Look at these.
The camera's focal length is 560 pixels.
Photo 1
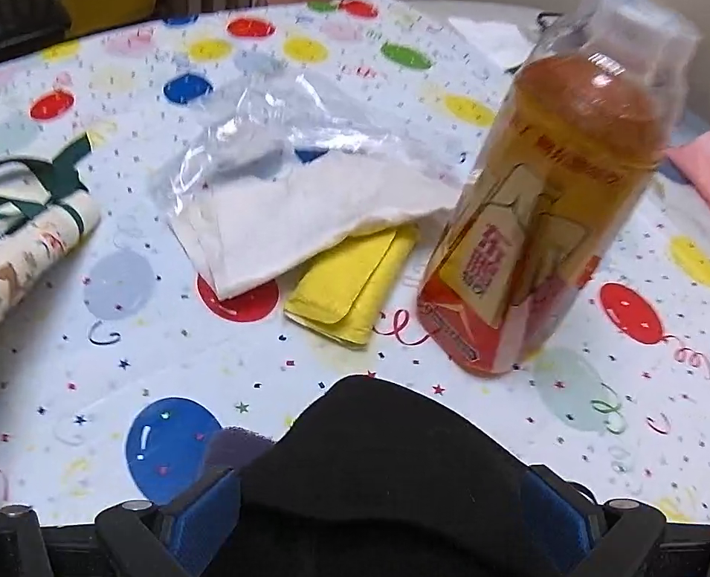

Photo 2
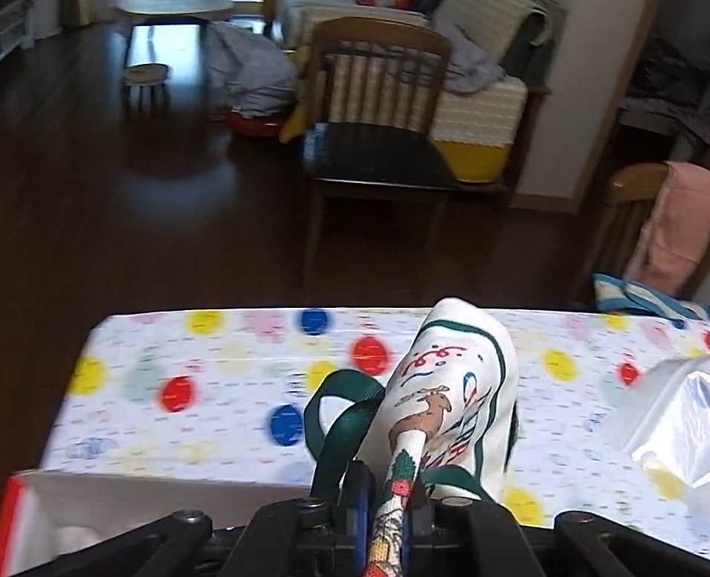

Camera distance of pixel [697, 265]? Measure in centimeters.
approx. 113.0 centimetres
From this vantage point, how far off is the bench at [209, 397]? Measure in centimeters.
approx. 49.1 centimetres
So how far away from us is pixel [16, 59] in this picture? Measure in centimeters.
approx. 314.0 centimetres
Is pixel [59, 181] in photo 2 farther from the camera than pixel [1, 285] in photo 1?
yep
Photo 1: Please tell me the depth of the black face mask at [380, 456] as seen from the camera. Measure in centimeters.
approx. 15.7 centimetres
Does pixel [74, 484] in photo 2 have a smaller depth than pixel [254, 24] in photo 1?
yep
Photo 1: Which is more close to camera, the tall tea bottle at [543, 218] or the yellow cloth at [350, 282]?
the tall tea bottle
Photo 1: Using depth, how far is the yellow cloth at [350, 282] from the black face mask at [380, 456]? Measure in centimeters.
approx. 11.9 centimetres
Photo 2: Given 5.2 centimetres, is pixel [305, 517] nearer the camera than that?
nope
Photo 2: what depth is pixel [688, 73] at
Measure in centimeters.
approx. 287.7 centimetres
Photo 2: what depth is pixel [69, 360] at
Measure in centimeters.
approx. 135.6 centimetres
